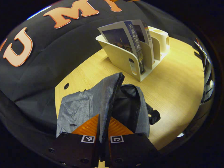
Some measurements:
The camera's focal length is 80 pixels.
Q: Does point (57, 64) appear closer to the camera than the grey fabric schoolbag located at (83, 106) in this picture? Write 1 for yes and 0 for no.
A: 0
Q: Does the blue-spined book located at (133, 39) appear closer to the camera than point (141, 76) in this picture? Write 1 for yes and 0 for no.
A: 1
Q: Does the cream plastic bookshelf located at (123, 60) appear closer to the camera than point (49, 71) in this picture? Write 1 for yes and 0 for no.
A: 1
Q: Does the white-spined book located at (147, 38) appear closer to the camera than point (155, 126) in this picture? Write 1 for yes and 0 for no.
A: 0
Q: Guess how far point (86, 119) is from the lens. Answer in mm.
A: About 232 millimetres.
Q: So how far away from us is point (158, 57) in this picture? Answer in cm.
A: About 31 centimetres.
